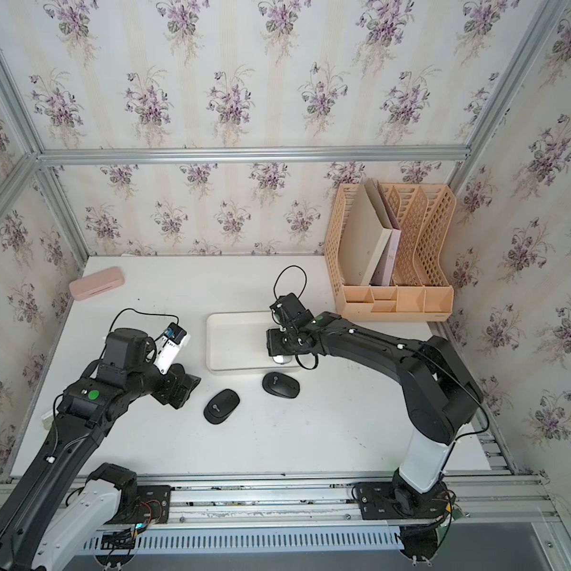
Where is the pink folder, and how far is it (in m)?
(384, 275), 1.003 m
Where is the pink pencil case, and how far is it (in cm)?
(89, 285), 111.5 cm
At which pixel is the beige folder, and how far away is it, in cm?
(365, 228), 100.3 cm
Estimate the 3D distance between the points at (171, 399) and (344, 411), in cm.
46.3
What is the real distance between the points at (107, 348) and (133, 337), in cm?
4.4
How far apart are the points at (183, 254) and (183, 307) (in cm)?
24.9
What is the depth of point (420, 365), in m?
0.489
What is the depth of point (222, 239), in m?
1.223
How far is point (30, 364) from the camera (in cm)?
95.3
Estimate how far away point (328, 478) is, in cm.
78.5
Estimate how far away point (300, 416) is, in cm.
87.9
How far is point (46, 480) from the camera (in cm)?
43.5
